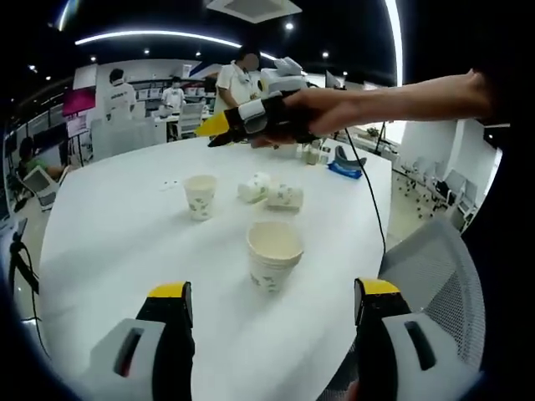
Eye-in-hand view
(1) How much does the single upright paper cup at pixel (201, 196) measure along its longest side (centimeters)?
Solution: 9.9 cm.
